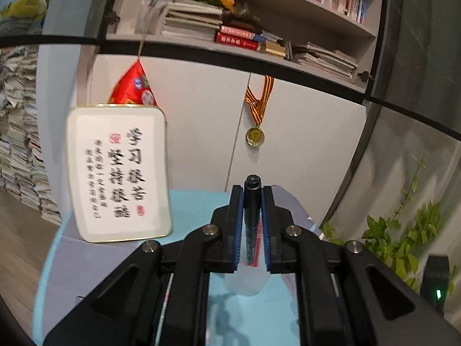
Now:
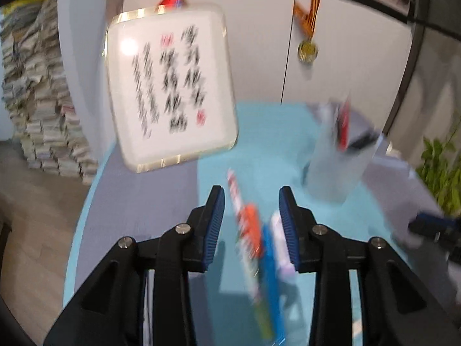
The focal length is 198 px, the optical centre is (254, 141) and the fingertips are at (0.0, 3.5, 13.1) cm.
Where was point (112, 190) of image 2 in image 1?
[70, 254]
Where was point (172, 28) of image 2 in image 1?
[121, 127]
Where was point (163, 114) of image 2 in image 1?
[110, 200]
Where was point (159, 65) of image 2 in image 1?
[108, 159]
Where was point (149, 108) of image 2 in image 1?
[98, 194]
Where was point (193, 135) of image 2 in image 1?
[134, 223]
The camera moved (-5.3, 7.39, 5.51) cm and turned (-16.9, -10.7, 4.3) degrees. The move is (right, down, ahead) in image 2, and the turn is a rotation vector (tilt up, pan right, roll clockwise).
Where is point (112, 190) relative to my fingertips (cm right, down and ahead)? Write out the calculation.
Match in image 1: (70, 254)
Lens distortion: too large to triangulate
Estimated depth ≈ 22.7 cm
Right of the camera ≈ -20.6 cm
Down from the camera ≈ 7.1 cm
Offset = (right, down, depth) - fingertips = (-20.6, 7.1, 22.7) - (0.0, 3.5, 13.1) = (-20.6, 3.6, 9.6) cm
Between the fingers? no
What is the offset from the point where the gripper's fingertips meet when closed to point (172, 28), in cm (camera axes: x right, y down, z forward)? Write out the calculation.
Match in image 1: (121, 127)
Lens distortion: too large to triangulate
Estimated depth ≈ 24.7 cm
Right of the camera ≈ -12.5 cm
Down from the camera ≈ -17.2 cm
Offset = (right, down, depth) - fingertips = (-12.5, -17.2, 24.7) - (0.0, 3.5, 13.1) = (-12.5, -20.7, 11.6) cm
Between the fingers? no
